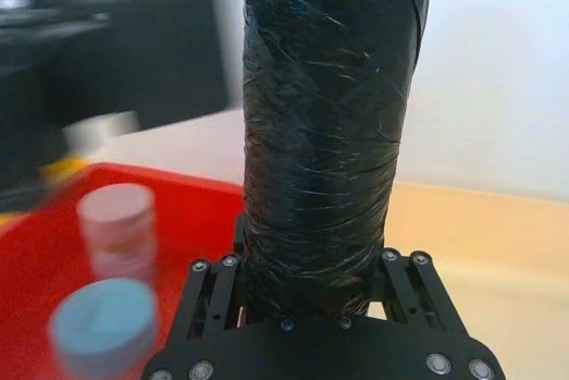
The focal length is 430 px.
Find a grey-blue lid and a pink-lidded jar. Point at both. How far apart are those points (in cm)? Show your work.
Grey-blue lid: at (103, 329), depth ~ 21.2 cm
Pink-lidded jar: at (115, 213), depth ~ 30.2 cm
Offset in the image plane ~ 5.1 cm
Depth offset = 30.2 - 21.2 = 9.0 cm
Total distance = sqrt(offset in the image plane**2 + depth offset**2) = sqrt(5.1**2 + 9.0**2) = 10.3 cm
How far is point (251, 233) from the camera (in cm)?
13.3
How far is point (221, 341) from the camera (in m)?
0.107
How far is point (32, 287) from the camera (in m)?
0.326
